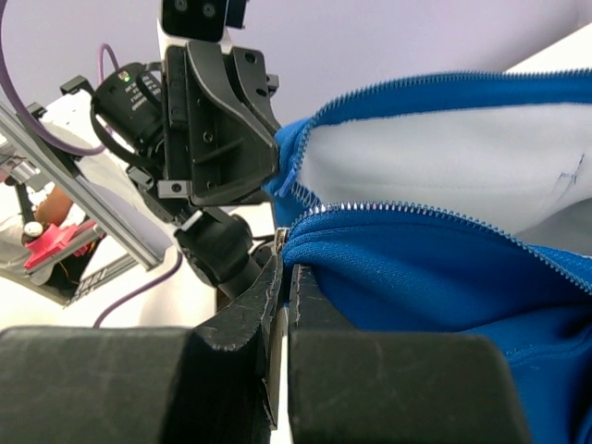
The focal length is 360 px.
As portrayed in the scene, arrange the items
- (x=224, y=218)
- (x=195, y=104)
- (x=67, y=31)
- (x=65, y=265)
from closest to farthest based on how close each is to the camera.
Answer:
(x=195, y=104)
(x=224, y=218)
(x=67, y=31)
(x=65, y=265)

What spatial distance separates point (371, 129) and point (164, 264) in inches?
27.53

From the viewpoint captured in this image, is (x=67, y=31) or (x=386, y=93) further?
(x=67, y=31)

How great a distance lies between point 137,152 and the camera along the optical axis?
0.967 ft

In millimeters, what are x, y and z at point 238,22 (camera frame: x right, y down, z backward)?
(-47, -141, -258)

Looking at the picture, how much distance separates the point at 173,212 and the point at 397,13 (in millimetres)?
556

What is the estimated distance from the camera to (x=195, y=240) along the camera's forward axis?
1.443 ft

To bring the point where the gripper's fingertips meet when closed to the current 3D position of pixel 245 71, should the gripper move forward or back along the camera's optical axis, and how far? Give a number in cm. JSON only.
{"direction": "forward", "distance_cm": 7.4}

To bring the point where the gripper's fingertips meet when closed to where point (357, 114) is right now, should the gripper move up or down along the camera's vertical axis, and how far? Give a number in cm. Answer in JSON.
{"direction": "up", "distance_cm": 6.3}

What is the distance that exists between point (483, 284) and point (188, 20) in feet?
0.767

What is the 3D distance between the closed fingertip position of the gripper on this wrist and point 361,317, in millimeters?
35

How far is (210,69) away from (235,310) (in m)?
0.170

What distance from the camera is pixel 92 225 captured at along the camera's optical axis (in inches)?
45.37

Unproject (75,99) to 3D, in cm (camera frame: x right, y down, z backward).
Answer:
(-27.4, -14.5, -43.2)

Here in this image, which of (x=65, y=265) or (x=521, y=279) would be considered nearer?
(x=521, y=279)

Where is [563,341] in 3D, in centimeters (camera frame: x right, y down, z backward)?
(10.5, 4.9, -14.5)

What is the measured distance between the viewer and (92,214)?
0.706 meters

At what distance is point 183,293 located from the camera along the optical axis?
2.142 ft

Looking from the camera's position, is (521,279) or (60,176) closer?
(521,279)

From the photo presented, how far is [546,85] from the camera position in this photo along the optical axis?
159 millimetres

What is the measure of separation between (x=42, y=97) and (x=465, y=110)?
69.8 centimetres

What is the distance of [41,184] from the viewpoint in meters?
0.788

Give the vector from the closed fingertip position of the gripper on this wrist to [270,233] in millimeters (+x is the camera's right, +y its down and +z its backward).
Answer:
(-53, 5, -498)

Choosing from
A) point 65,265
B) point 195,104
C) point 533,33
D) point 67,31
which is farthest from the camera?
point 65,265

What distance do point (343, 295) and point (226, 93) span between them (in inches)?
5.21

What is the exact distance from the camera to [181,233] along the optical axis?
1.445 feet

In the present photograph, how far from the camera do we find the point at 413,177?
16.2 centimetres
